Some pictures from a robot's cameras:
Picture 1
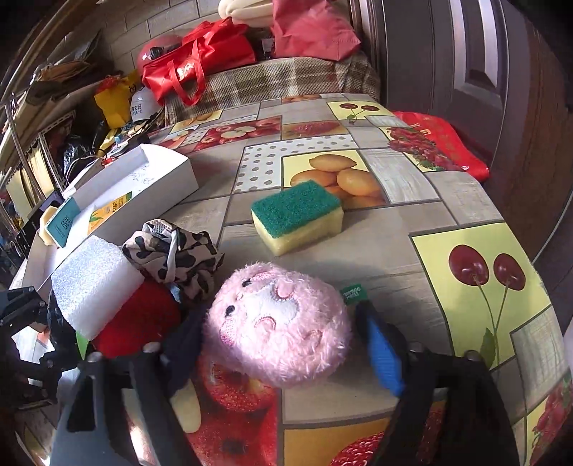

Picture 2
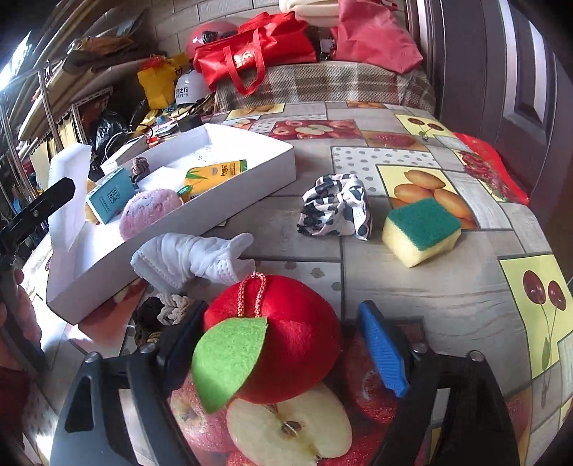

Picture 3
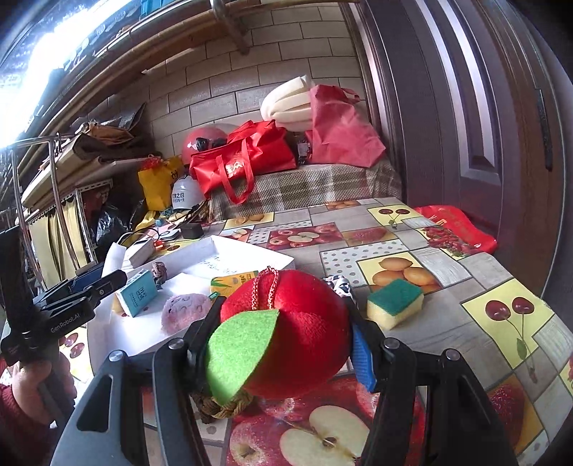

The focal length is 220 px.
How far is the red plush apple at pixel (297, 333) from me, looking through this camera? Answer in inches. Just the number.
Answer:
3.1
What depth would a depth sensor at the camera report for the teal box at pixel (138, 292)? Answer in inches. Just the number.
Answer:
11.3
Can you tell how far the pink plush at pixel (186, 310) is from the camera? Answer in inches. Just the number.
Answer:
8.9
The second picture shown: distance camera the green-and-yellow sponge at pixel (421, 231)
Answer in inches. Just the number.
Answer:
5.3
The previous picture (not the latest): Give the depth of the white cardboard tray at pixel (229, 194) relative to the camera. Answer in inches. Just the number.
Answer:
7.5
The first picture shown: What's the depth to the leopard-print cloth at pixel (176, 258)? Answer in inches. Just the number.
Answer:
4.7
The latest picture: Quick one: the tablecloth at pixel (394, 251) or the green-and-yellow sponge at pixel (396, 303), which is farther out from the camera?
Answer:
tablecloth
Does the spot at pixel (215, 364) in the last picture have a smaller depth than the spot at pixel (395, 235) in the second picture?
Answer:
yes
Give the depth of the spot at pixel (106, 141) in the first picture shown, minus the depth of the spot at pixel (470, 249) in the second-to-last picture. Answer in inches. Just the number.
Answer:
21.4
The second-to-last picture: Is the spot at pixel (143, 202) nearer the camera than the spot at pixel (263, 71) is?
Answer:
yes
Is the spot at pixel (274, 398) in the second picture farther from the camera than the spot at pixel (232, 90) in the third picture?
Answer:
no
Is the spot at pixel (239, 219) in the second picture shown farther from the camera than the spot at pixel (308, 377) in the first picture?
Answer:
yes
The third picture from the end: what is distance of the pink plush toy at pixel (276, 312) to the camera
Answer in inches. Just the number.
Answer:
3.4
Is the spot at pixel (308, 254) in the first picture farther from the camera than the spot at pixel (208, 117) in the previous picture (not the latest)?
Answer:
no
